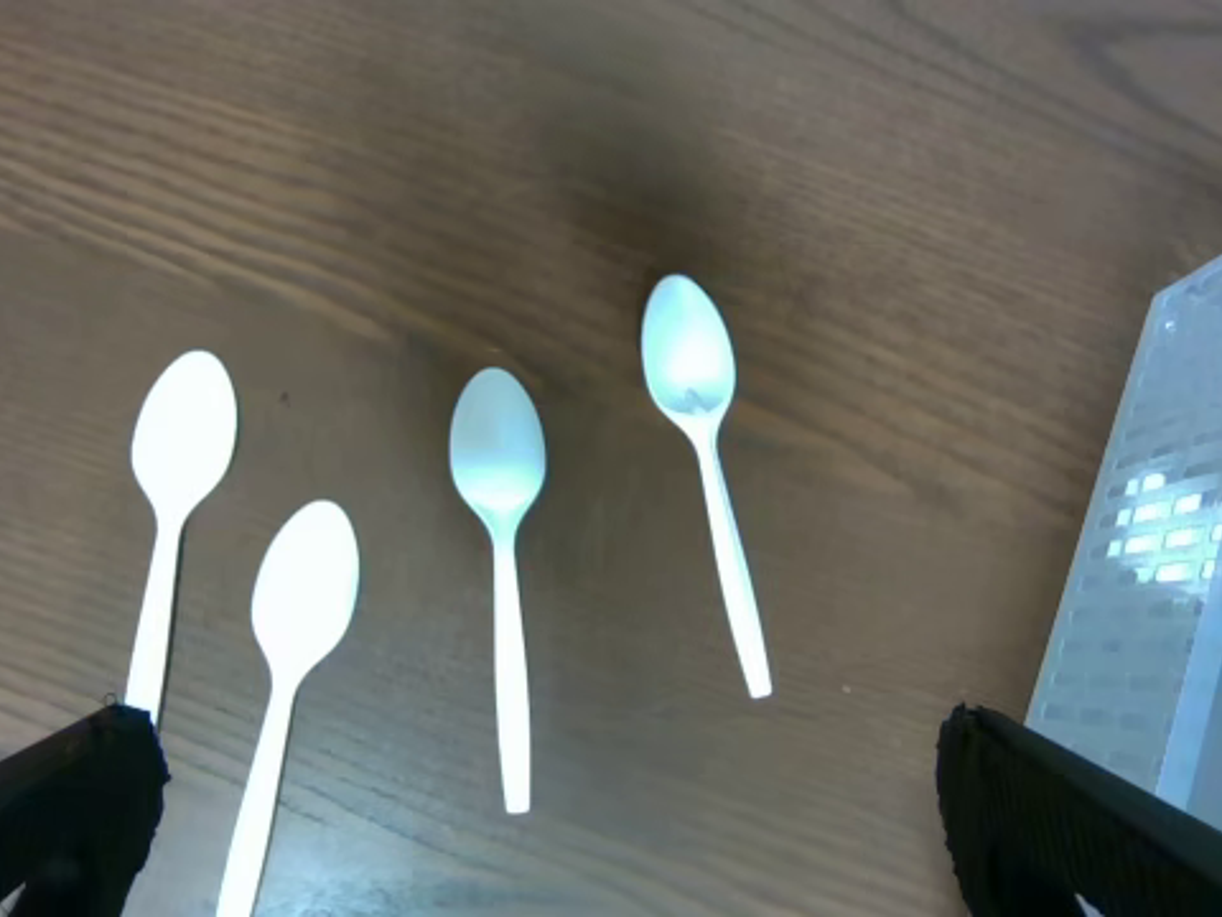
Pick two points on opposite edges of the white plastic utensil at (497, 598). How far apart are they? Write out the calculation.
Physical size ~ 14.0 cm
Edges: (497, 370), (497, 732)
Size in pixels = 732 - 370 = 362 px
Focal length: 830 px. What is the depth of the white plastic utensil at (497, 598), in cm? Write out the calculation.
Distance from the camera = focal length * physical size / size in pixels = 830 * 14.0 / 362 = 32.1 cm
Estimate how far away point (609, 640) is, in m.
0.318
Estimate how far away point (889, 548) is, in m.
0.337
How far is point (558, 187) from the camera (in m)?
0.355
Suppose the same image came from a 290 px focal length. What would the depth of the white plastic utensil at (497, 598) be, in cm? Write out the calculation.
Distance from the camera = focal length * physical size / size in pixels = 290 * 14.0 / 362 = 11.2 cm
